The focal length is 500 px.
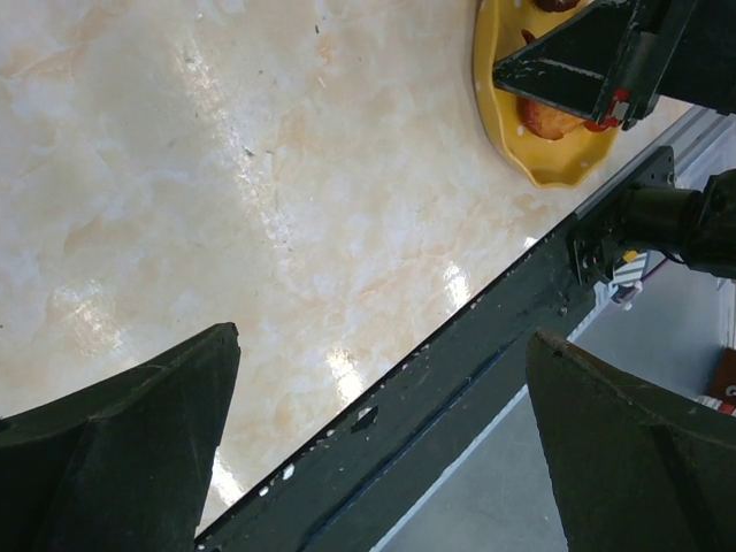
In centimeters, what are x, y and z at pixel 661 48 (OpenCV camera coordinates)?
(15.1, -11.7, 25.0)

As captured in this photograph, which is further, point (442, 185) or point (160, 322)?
point (442, 185)

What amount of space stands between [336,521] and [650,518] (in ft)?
0.997

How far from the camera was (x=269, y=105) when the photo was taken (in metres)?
0.257

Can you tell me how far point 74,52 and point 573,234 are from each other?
399mm

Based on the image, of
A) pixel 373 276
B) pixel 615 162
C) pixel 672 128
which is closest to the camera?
pixel 373 276

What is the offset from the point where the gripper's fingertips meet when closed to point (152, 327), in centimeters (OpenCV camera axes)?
(-10.9, 0.6, 9.6)

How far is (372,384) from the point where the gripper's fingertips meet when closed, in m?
0.206

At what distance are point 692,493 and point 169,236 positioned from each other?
8.98 inches

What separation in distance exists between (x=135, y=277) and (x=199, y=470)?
142mm

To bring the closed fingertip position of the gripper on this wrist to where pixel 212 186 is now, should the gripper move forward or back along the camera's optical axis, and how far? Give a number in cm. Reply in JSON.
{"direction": "forward", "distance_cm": 9.9}

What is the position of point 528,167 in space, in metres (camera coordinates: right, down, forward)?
(0.125, -0.085, 0.384)

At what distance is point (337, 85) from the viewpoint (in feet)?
0.913

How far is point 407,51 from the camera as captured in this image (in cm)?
30.2

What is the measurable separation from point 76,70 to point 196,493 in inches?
7.02

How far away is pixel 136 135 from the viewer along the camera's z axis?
0.729 ft

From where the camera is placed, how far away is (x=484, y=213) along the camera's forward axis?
37.8 centimetres

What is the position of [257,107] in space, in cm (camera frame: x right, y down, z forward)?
(-5.6, -8.6, 25.3)

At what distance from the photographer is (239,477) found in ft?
0.968

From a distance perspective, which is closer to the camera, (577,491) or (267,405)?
(577,491)

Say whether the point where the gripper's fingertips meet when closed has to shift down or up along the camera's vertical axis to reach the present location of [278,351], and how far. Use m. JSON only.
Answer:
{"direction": "down", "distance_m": 0.025}

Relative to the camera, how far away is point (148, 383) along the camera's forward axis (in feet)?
0.320

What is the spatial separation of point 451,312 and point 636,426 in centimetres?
29.7

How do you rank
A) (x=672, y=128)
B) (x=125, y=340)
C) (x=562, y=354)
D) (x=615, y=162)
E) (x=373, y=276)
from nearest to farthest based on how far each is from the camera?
1. (x=562, y=354)
2. (x=125, y=340)
3. (x=373, y=276)
4. (x=615, y=162)
5. (x=672, y=128)

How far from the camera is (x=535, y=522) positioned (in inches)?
20.79

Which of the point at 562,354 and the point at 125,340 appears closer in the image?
the point at 562,354

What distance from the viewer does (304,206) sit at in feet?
0.927
